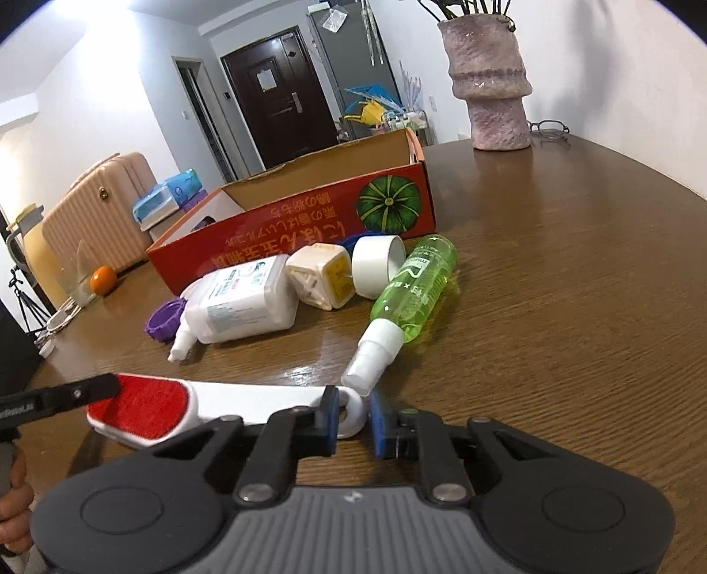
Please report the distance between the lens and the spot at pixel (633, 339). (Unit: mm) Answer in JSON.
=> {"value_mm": 142}
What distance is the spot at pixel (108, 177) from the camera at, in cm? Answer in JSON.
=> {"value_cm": 45.4}
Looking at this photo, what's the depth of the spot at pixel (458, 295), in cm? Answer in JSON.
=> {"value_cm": 22.0}
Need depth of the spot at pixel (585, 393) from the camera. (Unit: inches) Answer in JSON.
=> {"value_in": 5.3}
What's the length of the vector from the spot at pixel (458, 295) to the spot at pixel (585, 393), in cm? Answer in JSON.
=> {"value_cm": 11.1}
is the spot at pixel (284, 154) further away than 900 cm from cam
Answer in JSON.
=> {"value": false}
